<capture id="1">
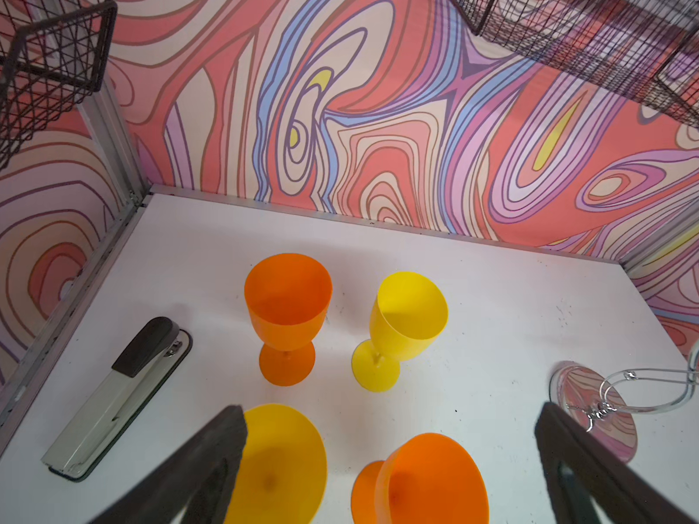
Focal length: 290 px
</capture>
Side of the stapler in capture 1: left.
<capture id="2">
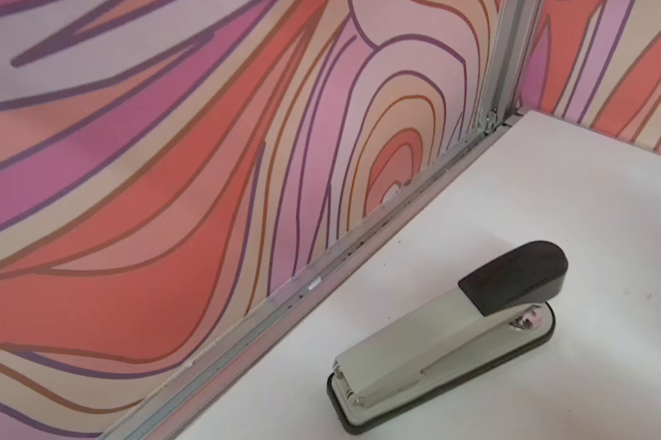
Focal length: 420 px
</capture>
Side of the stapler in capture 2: right.
